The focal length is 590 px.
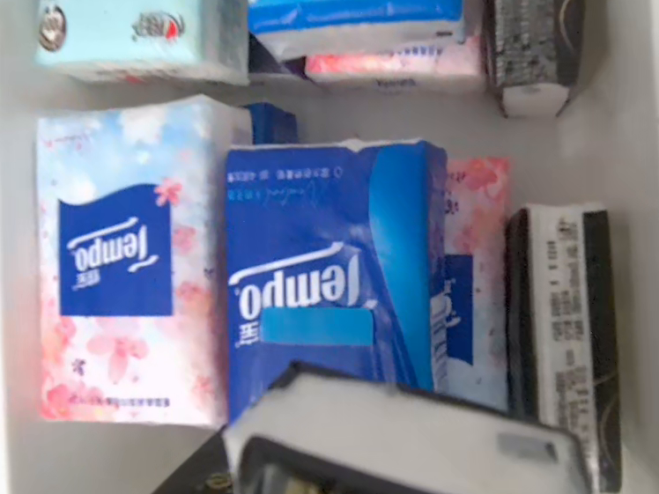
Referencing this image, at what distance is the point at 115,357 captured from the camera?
5.96 inches

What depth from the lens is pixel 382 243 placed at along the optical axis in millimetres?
131

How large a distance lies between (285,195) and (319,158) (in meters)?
0.012

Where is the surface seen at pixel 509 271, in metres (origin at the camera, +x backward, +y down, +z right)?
(-0.151, 0.006, 0.048)

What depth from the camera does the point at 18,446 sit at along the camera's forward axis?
16.1 centimetres

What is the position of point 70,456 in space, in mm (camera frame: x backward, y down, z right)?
(-169, 51, -66)

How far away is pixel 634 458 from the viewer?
128 millimetres

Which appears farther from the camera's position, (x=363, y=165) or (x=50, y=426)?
(x=50, y=426)

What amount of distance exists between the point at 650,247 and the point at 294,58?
0.099 meters

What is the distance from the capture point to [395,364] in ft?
0.430

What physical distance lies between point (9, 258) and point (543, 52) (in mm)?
138

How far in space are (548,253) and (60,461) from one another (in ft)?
0.441

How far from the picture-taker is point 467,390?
154 millimetres

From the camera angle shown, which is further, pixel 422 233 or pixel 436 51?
pixel 436 51

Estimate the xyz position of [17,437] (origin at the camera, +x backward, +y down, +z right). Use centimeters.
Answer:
(-16.0, 4.3, -7.6)

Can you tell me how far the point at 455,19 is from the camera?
0.427ft

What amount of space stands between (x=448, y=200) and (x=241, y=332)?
0.199 ft

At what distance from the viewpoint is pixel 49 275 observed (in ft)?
0.522

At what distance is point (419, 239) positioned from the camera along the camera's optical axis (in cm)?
13.0
